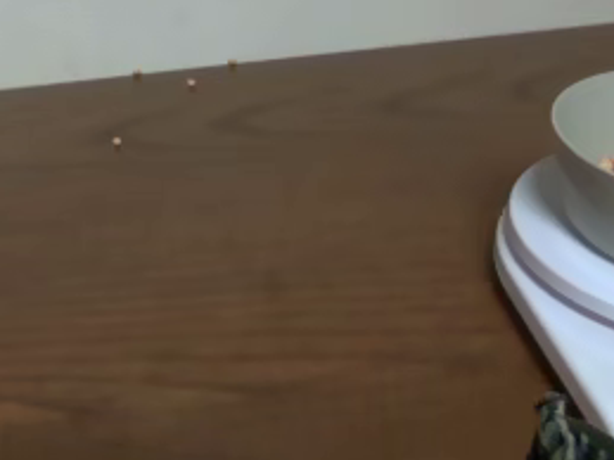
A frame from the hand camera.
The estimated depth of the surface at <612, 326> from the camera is 32 cm.
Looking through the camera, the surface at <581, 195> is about 32 cm away.
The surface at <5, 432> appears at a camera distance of 30 cm.
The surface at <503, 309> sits 36 cm from the camera.
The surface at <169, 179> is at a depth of 46 cm.
